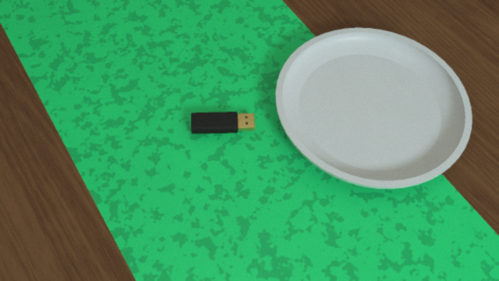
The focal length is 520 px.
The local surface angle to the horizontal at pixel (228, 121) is 0°.
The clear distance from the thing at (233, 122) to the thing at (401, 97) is 17 mm.
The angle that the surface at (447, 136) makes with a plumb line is 68°.
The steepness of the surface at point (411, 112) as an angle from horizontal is 0°.
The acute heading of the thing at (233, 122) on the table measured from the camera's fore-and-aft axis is 84°.
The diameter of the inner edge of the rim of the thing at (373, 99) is 131 mm.
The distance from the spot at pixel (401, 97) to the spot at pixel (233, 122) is 128 mm.
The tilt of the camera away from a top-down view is 32°.
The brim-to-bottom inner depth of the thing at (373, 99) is 11 mm.
